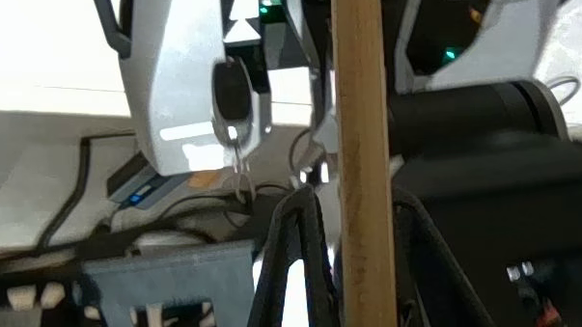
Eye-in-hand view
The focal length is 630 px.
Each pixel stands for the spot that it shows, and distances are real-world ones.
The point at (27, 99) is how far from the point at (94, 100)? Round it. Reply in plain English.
The point at (27, 99) lies at a distance from the point at (94, 100) of about 0.11 meters.
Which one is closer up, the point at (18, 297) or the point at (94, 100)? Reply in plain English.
Measured from the camera, the closer of the point at (18, 297) and the point at (94, 100) is the point at (18, 297).
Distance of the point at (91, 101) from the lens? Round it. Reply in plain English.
Relative to the camera, the point at (91, 101) sits at a depth of 1.13 meters.
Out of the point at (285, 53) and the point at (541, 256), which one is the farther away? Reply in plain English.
Of the point at (285, 53) and the point at (541, 256), the one farther from the camera is the point at (285, 53).
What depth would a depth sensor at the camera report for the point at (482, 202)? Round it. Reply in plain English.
The point at (482, 202) lies at roughly 0.40 meters from the camera.
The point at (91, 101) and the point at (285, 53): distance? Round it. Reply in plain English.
Measured in 3D, the distance from the point at (91, 101) to the point at (285, 53) is 0.39 meters.
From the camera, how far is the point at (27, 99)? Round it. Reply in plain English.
The point at (27, 99) is at a depth of 1.10 meters.
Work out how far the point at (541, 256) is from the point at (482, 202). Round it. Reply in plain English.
As the crow flies, the point at (541, 256) to the point at (482, 202) is 0.05 meters.
